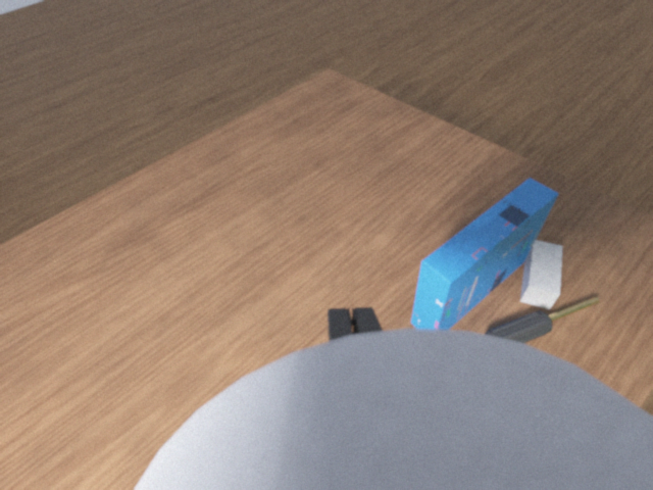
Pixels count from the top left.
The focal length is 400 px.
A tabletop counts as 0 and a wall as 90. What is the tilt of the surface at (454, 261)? Approx. 0°
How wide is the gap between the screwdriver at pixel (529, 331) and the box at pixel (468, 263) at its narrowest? Approx. 3 centimetres
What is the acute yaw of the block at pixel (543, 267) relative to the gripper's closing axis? Approx. 66°
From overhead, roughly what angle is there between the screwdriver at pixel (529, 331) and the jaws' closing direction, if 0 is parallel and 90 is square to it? Approx. 18°
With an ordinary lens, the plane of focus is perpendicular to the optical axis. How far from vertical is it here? Approx. 50°
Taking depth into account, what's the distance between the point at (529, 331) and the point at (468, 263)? Approx. 12 centimetres
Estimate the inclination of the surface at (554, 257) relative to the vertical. Approx. 90°
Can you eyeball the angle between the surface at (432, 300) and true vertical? Approx. 0°
